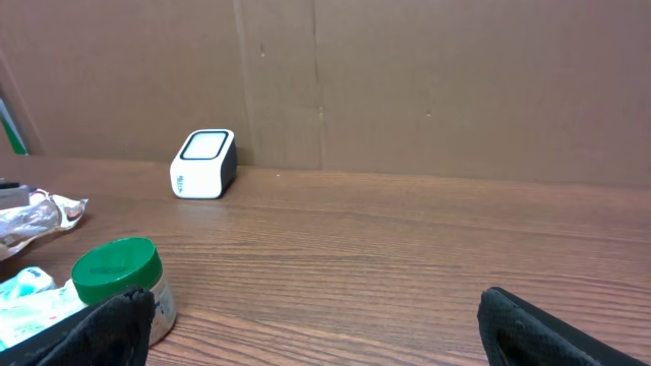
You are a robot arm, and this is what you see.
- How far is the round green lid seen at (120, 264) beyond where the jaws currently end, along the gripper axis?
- Approx. 15.0 cm.
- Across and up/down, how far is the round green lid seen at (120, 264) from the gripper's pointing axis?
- To center the round green lid seen at (120, 264) on the tool axis, the gripper moves 17.2 cm left and 10.8 cm down.
